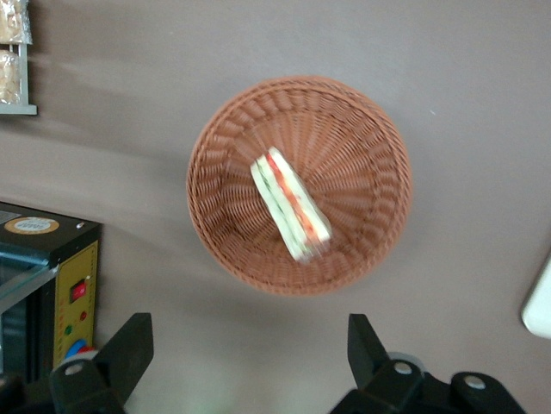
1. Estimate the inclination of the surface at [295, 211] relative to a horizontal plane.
39°
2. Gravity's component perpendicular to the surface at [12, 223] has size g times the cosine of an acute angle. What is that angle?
90°
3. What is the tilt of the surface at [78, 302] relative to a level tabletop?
89°
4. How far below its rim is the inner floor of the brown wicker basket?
4.1 cm
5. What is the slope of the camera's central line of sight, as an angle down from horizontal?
75°
